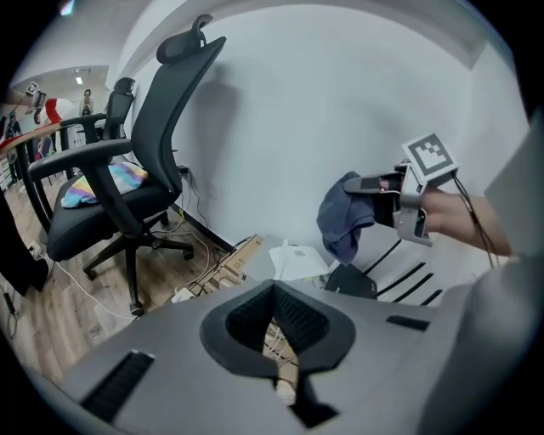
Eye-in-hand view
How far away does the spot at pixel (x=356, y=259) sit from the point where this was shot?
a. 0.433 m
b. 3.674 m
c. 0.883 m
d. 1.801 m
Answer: a
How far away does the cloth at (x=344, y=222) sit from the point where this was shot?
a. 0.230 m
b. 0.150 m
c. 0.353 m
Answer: a
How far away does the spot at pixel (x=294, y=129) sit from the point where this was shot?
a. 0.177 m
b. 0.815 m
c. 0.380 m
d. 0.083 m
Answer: c
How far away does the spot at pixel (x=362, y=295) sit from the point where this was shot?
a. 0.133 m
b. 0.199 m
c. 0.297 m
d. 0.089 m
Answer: c
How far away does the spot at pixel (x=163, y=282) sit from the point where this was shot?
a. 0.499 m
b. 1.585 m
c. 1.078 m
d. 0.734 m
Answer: a
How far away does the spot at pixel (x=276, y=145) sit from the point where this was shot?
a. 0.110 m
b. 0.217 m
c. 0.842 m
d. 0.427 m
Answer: d
